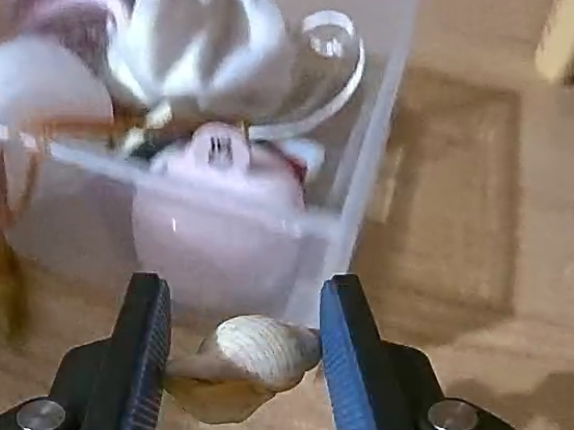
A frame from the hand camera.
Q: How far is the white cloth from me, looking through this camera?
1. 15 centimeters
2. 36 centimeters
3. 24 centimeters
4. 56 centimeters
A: 3. 24 centimeters
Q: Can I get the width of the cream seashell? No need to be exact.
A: 2 centimeters
